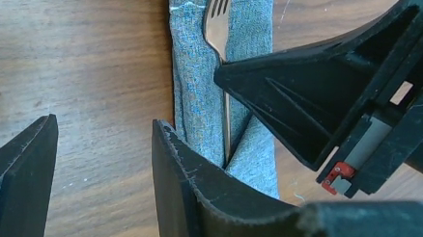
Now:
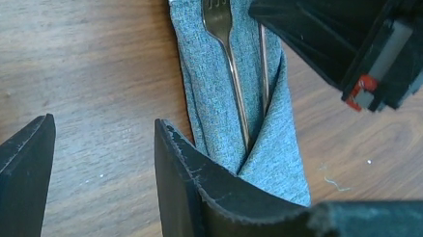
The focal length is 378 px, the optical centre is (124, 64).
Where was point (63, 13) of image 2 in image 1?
[64, 13]
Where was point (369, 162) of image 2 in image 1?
hidden
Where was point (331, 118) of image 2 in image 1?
hidden
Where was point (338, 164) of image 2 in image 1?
[308, 180]
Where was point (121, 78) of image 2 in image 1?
[115, 84]
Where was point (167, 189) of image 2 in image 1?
on the gripper
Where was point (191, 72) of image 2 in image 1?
[183, 83]
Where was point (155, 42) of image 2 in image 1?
[151, 50]
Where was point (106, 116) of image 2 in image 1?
[97, 120]
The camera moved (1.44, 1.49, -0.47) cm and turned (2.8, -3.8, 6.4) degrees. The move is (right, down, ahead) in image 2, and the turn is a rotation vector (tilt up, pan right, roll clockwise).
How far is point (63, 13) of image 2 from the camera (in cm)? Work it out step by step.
Match in image 1: (64, 13)
Lens distortion: small
Corrected for the turn = (64, 13) rotated by (-2.8, 3.8, -6.4) degrees = (85, 38)
Shift in y = 38 - 13 = 25 px
Pixels from centre = 38 - 64 = -26 px
Depth = (focal length · move down - pixels from centre · move ahead) / shift = (378 · 1.49 - (-26) · (-0.47)) / 25 = (563.22 - 12.22) / 25 = 551 / 25 = 22.0 cm
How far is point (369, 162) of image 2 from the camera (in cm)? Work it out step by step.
Match in image 1: hidden, so can't triangulate
Estimated depth ≈ 36.6 cm
